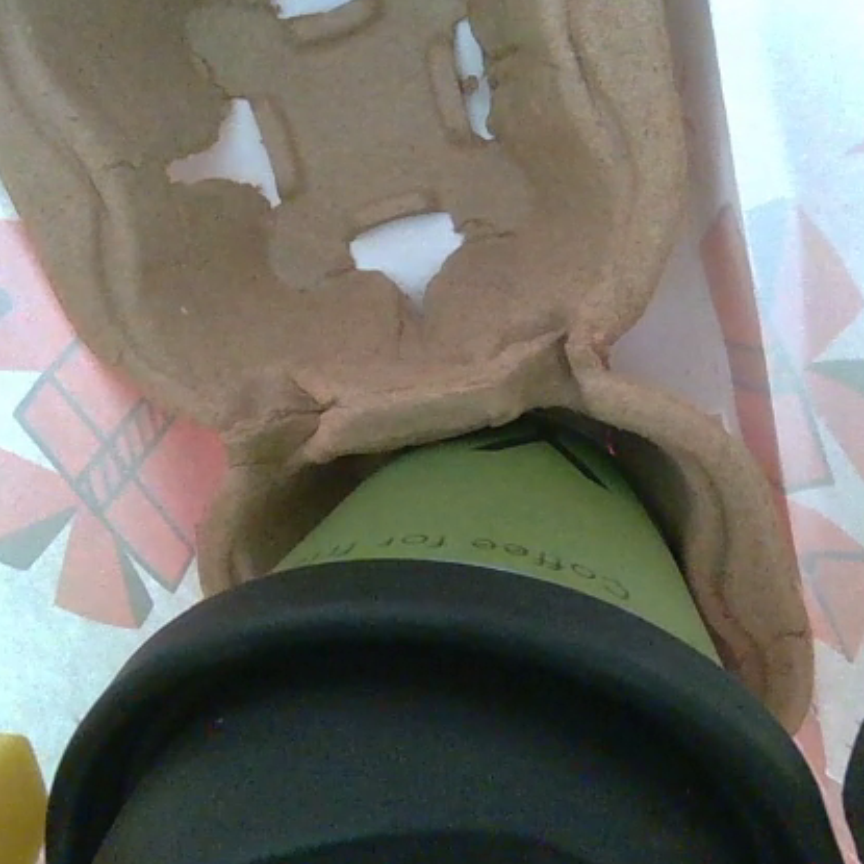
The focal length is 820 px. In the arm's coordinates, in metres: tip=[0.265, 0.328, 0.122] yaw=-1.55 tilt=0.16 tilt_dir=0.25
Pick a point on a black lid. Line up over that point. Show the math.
Black lid: at (342, 723)
Where the gripper would land: (448, 773)
Error right in the image ≈ -0.010 m
Error up in the image ≈ 0.015 m
Image right, in the arm's axes = (cos(yaw), sin(yaw)) = (cos(-1.55), sin(-1.55)) = (0.021, -1.000)
Image up, in the arm's axes = (-sin(yaw), cos(yaw)) = (1.000, 0.021)
Move = error right × image right + error up × image up = -0.010 × (0.021, -1.000) + 0.015 × (1.000, 0.021) = (0.015, 0.010) m
Target = tip + move = (0.265, 0.328) + (0.015, 0.010) = (0.280, 0.338) m
Distance to move = √(0.015² + 0.010²) = 0.018 m
Already lined up (within 0.02 m)? 0.018 < 0.02, so yes
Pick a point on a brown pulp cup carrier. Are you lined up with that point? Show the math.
Brown pulp cup carrier: at (286, 327)
Where the gripper would land: (448, 773)
Error right in the image ≈ -0.038 m
Error up in the image ≈ 0.037 m
Image right, in the arm's axes = (cos(yaw), sin(yaw)) = (cos(-1.55), sin(-1.55)) = (0.021, -1.000)
Image up, in the arm's axes = (-sin(yaw), cos(yaw)) = (1.000, 0.021)
Move = error right × image right + error up × image up = -0.038 × (0.021, -1.000) + 0.037 × (1.000, 0.021) = (0.036, 0.039) m
Target = tip + move = (0.265, 0.328) + (0.036, 0.039) = (0.301, 0.367) m
Distance to move = √(0.036² + 0.039²) = 0.053 m
Lined up (within 0.02 m)? 0.053 ≥ 0.02, so no
